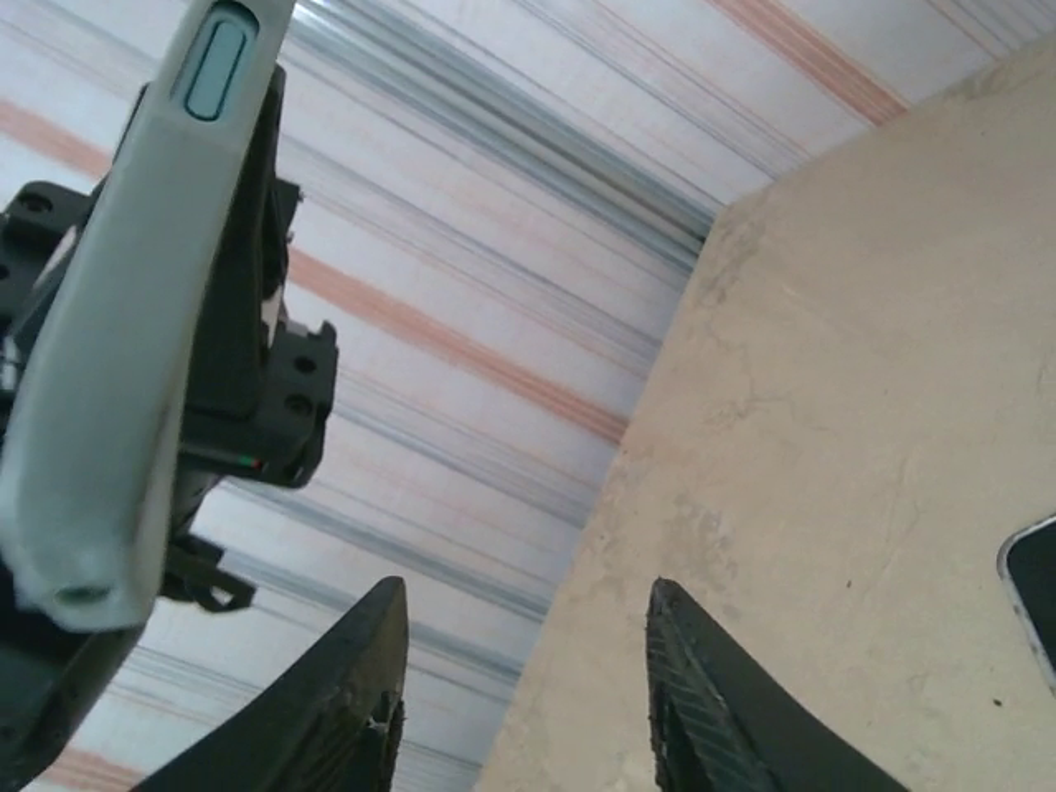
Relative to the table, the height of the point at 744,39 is 5.1 inches.
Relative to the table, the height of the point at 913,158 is 0.0 inches.
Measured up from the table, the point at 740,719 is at 9.1 inches.
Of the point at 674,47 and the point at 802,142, the point at 674,47 is higher.
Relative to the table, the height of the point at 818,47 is 3.4 inches.
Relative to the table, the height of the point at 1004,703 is 0.0 inches.
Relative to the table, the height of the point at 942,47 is 1.2 inches.
